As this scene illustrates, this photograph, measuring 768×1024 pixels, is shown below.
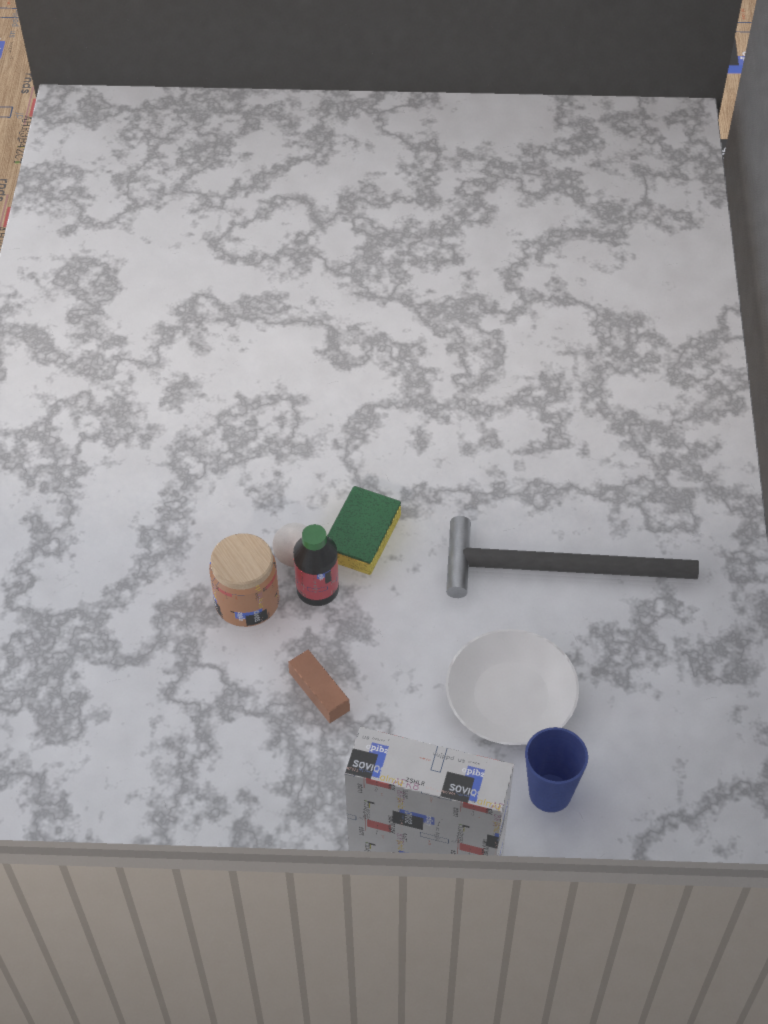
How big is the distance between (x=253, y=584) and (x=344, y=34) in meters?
1.01

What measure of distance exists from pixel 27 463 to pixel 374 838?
2.463 ft

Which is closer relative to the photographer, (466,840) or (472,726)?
(466,840)

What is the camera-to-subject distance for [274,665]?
209.4 cm

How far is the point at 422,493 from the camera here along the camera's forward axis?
7.374ft

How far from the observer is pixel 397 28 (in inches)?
103.04

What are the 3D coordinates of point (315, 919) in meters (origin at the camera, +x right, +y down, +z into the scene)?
(-0.057, 0.337, 1.398)

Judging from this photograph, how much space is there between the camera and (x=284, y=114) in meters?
2.69

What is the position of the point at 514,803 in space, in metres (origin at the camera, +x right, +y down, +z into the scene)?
(0.153, 0.342, 1.983)

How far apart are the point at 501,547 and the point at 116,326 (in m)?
0.66

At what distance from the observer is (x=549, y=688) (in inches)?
81.38

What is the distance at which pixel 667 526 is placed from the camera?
2.21m

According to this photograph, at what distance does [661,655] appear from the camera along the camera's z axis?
2100 millimetres

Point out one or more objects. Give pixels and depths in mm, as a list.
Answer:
- bottle [316, 566]: 2075 mm
- hammer [549, 561]: 2155 mm

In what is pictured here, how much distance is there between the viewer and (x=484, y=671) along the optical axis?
208.3 centimetres

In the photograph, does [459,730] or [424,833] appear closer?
[424,833]

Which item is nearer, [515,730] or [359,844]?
[359,844]

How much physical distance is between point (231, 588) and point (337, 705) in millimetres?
193
